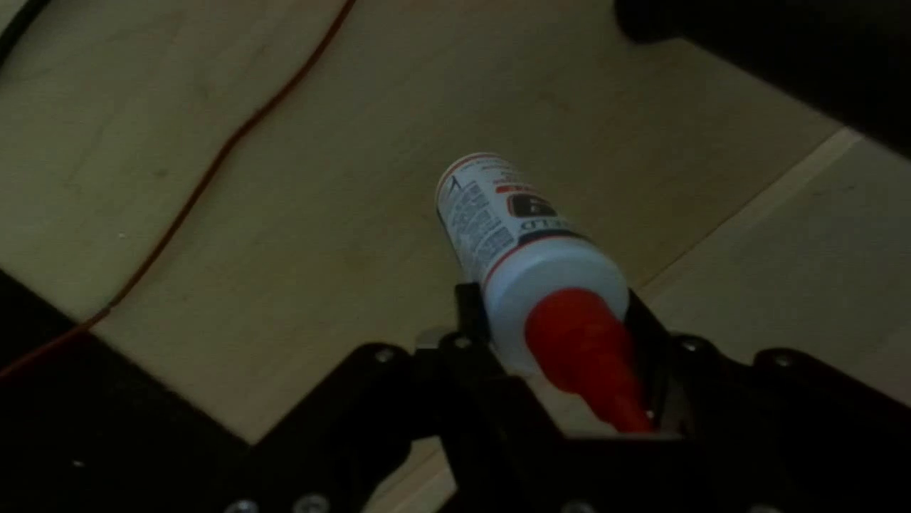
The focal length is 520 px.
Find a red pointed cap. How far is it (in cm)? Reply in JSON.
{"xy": [577, 337], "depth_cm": 13.5}
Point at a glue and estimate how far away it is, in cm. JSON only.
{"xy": [551, 282], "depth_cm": 14.9}
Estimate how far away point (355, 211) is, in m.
0.25
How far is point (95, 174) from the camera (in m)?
0.21
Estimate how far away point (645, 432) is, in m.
0.11
